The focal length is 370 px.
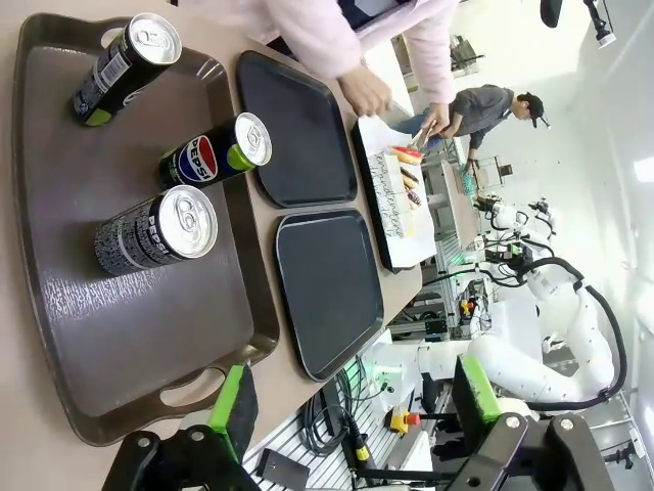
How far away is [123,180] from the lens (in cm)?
32.0

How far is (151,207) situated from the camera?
0.23 meters

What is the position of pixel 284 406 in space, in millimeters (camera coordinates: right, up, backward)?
(-58, -213, -475)

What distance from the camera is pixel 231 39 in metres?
0.51

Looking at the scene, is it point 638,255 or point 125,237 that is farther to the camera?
point 638,255

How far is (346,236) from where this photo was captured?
72.2cm

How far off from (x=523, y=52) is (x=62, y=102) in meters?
3.76

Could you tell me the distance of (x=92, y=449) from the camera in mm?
238

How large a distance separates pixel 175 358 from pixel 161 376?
0.082ft

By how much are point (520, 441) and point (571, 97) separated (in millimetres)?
3776

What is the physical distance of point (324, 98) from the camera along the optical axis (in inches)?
29.45

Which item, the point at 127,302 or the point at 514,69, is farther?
the point at 514,69

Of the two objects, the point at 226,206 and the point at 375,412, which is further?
the point at 375,412

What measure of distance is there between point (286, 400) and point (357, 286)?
302 mm

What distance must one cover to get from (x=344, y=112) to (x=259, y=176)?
0.43 m

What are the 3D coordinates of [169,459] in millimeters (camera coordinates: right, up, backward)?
(-54, -71, -104)

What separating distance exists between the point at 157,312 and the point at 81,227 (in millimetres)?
112

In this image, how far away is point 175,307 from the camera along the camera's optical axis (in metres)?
0.35

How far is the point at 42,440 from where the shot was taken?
20.1 centimetres

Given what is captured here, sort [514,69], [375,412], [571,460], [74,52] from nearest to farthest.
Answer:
[571,460] → [74,52] → [375,412] → [514,69]

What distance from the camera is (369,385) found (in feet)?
3.38

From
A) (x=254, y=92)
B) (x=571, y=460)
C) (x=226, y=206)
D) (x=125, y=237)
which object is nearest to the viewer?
(x=571, y=460)

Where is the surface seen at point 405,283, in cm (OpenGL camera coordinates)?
(21.2, -9.0, -98.8)
